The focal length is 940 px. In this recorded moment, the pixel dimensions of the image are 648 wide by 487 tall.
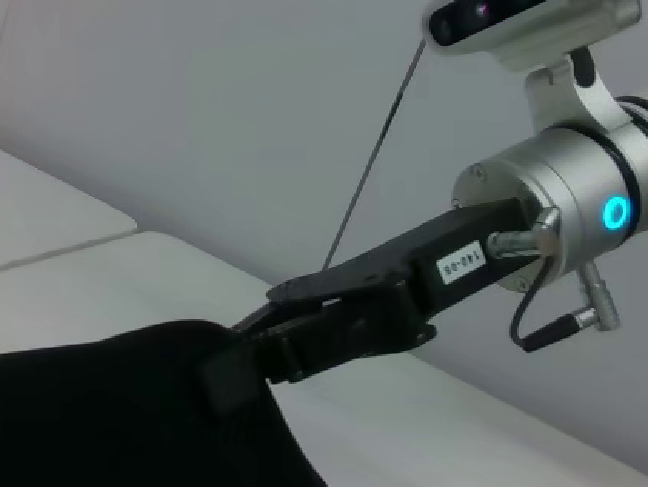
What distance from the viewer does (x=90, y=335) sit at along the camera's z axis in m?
0.577

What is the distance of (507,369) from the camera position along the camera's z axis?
0.836 metres

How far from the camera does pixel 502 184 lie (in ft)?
1.385

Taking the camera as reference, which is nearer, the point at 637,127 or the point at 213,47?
the point at 637,127

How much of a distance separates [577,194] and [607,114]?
46mm

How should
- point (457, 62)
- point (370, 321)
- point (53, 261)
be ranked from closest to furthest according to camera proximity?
point (370, 321), point (53, 261), point (457, 62)

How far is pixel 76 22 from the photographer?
85.9cm

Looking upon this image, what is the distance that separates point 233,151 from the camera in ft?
2.801

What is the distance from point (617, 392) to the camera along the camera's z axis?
2.697 feet

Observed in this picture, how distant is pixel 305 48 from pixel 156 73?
0.142m

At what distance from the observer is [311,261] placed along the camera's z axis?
0.858 m

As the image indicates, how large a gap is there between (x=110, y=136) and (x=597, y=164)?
555mm

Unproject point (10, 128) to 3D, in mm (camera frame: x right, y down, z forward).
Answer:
(-304, -111, 889)

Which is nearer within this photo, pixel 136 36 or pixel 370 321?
pixel 370 321

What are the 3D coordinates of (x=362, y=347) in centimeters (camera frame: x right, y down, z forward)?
(1.5, 4.2, 37.8)

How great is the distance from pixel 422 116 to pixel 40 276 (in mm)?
360

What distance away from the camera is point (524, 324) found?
0.827m

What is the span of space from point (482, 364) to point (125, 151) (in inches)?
14.92

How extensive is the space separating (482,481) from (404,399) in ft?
0.317

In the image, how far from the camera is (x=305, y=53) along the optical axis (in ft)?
2.711

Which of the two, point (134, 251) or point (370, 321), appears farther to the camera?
point (134, 251)

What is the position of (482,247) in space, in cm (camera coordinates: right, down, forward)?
(6.5, 0.2, 39.7)

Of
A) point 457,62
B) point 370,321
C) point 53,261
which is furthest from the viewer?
point 457,62
